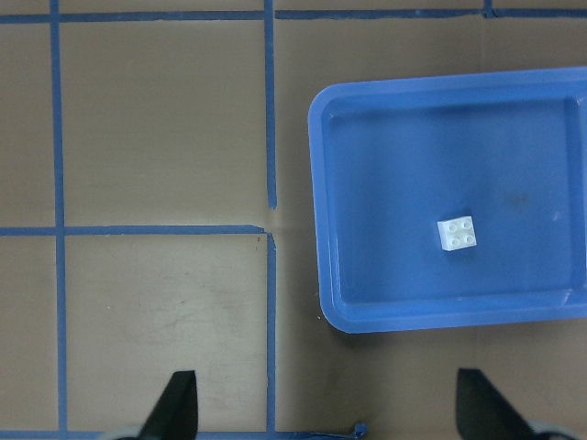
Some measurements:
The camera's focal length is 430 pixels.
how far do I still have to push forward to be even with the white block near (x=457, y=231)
About 30.8 centimeters.
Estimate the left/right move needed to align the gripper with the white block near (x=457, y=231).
Right 16.1 centimeters.
